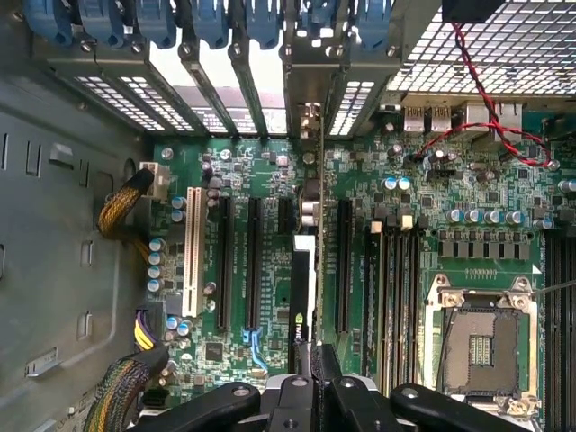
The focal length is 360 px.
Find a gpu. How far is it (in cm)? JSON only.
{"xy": [304, 288], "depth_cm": 18.1}
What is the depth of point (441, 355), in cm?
23.8
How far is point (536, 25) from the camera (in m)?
0.145
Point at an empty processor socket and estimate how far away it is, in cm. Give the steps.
Position in the image: (481, 337)
Endpoints: (480, 395), (483, 310)
Size in pixels = √((483 − 480)² + (395 − 310)²) = 85 px
Actual size ≈ 5.7 cm
Depth = focal length × actual size / size in pixels = 360 × 5.7 / 85 = 24.1 cm
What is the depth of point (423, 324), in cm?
24.0
